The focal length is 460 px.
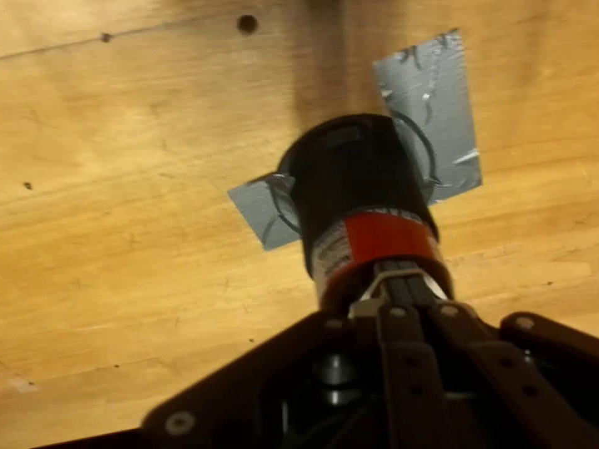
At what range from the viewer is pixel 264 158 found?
0.297 m

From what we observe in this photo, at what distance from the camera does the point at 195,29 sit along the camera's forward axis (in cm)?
23.5

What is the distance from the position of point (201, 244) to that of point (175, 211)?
0.124 ft

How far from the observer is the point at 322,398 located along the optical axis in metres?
0.123

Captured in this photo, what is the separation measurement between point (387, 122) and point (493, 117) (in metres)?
0.072

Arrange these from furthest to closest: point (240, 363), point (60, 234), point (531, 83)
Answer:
point (60, 234)
point (531, 83)
point (240, 363)

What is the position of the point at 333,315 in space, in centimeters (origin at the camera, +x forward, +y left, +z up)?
(12.3, -0.9, -2.5)

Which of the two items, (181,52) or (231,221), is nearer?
(181,52)

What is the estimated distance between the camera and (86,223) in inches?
12.62

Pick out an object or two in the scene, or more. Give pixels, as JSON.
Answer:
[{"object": "band", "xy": [399, 274]}]

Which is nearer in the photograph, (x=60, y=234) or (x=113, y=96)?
(x=113, y=96)

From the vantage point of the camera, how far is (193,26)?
0.234 meters

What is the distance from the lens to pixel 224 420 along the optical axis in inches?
3.43

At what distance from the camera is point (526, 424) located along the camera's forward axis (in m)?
0.077

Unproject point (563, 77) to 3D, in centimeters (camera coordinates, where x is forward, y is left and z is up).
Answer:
(27.7, -16.2, 9.0)

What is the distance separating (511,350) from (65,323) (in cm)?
39.1

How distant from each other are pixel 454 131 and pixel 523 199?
97mm

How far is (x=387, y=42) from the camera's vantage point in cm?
24.9
